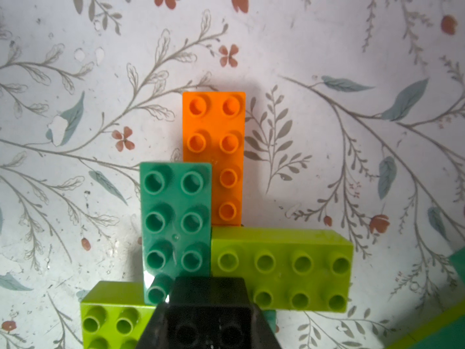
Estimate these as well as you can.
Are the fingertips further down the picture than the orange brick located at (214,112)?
yes

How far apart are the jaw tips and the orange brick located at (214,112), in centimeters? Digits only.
8.6

